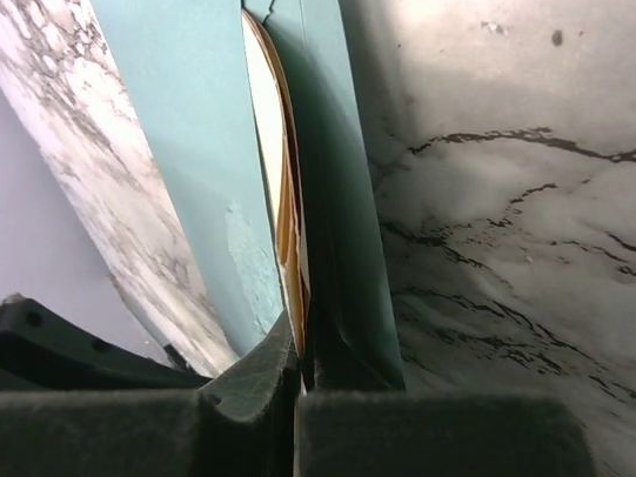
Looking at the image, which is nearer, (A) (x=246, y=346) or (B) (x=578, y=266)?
(B) (x=578, y=266)

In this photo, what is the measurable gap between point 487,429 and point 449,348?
0.078 metres

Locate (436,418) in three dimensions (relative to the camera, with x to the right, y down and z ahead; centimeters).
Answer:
(0.8, 1.3, 3.2)

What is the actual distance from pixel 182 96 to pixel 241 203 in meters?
0.038

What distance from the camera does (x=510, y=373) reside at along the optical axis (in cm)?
9.3

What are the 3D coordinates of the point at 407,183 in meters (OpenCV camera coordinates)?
(0.017, -0.010, 0.088)

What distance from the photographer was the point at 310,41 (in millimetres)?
85

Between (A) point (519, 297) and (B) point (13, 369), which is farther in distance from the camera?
(B) point (13, 369)

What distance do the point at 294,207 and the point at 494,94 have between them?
0.045m

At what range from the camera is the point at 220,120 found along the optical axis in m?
0.134

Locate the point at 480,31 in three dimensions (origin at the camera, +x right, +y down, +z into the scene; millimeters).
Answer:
(22, -28, 61)

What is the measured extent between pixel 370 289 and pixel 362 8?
59mm

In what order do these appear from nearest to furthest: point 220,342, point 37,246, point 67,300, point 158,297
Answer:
1. point 220,342
2. point 158,297
3. point 37,246
4. point 67,300

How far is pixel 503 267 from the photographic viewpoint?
80mm

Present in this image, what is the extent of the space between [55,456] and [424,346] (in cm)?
9.4

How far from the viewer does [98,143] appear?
0.924ft

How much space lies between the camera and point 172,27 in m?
0.128

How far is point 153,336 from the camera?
69.0 cm

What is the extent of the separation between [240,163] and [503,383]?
0.302 feet

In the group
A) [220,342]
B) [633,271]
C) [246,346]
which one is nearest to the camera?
[633,271]

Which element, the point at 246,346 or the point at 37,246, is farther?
the point at 37,246

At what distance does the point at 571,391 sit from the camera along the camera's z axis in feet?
0.270

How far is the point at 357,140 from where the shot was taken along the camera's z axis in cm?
8.6
